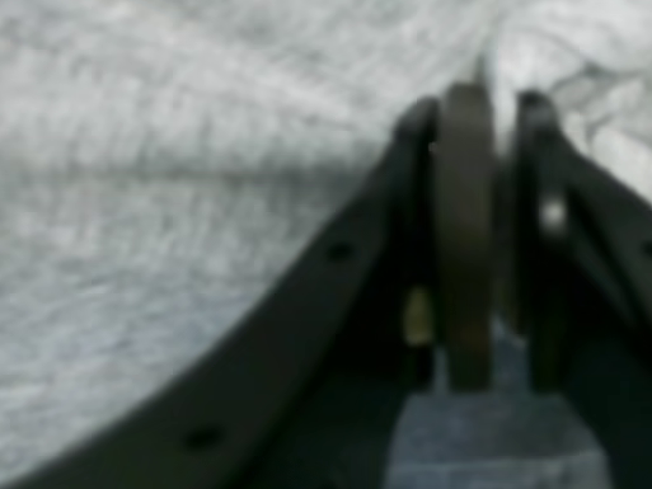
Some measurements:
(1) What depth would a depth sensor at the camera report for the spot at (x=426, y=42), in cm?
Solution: Roughly 11.4 centimetres.
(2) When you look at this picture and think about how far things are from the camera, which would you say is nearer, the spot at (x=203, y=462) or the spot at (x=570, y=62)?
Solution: The spot at (x=203, y=462) is nearer.
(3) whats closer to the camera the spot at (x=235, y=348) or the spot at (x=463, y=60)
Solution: The spot at (x=235, y=348), it seems.
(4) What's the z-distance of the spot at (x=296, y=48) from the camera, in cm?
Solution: Looks like 11.9 centimetres.
